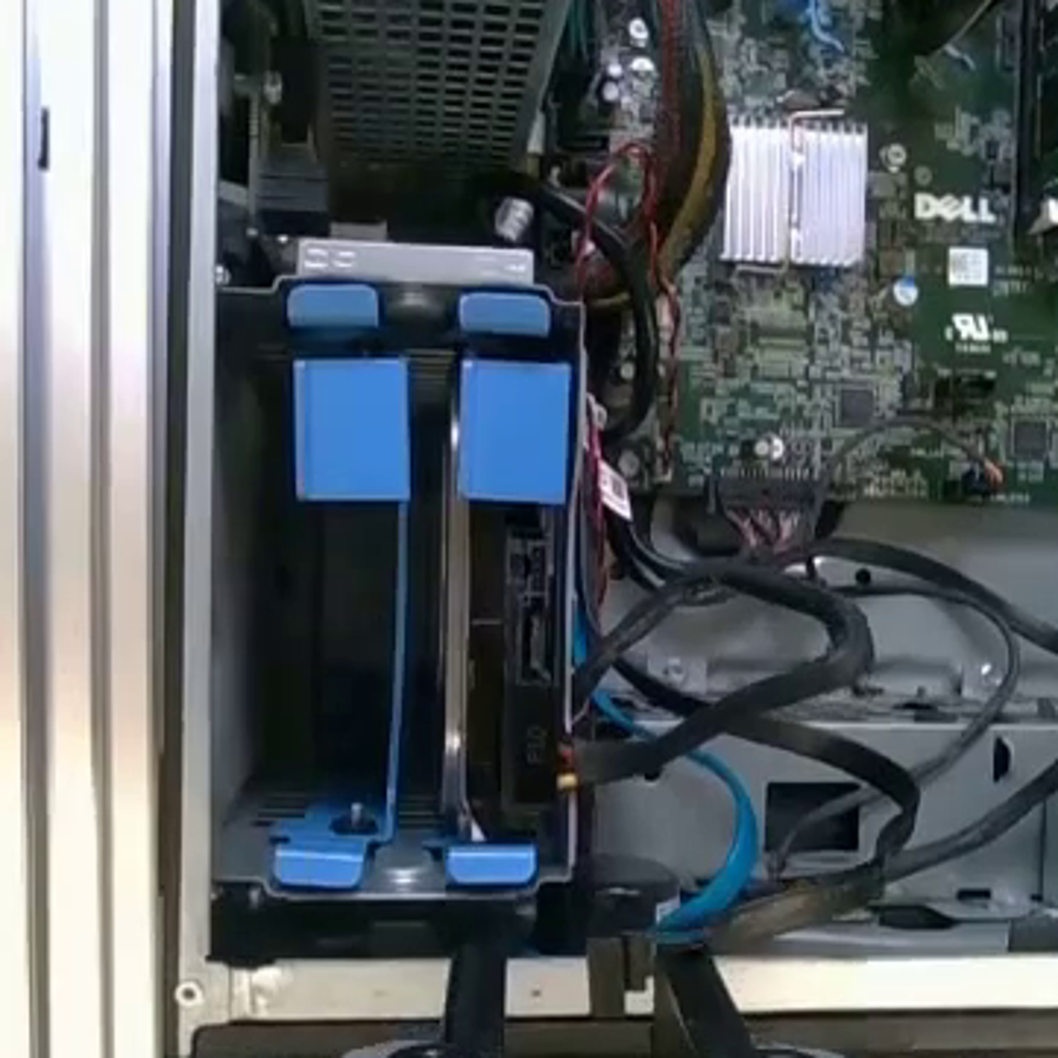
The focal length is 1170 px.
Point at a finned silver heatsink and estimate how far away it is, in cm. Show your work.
Pixel: (801, 174)
Endpoints: (794, 121), (794, 265)
Span in the image = 265 - 121 = 144 px
Real span ≈ 4.3 cm
Depth = focal length · real span / span in the image = 1170 · 4.3 / 144 = 34.9 cm
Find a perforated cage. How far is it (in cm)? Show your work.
Pixel: (438, 42)
Endpoints: (321, 52), (552, 64)
Span in the image = √((552 - 321)² + (64 - 52)²) = 231 px
Real span ≈ 4.9 cm
Depth = focal length · real span / span in the image = 1170 · 4.9 / 231 = 24.8 cm
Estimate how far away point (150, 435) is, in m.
0.367
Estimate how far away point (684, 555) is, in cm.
36.4
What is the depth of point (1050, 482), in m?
0.368
